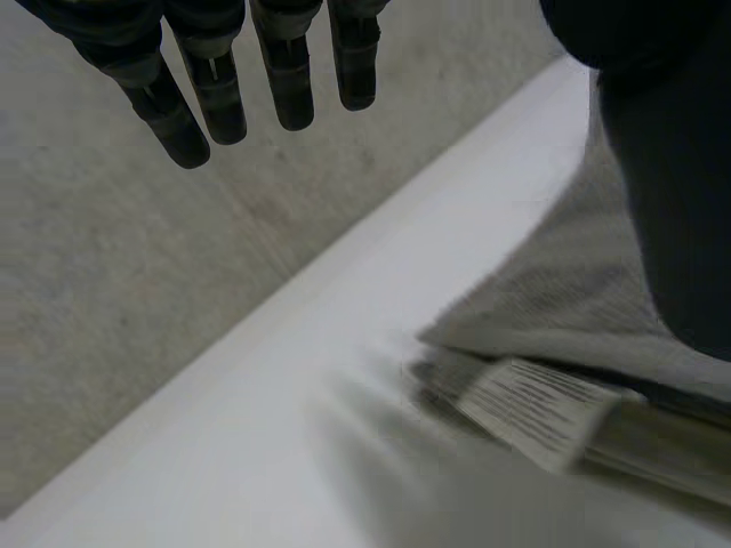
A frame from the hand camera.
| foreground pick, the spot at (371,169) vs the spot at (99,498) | spot at (99,498) |
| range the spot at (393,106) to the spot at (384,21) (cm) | 13.1 |
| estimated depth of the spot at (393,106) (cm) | 71.9 |
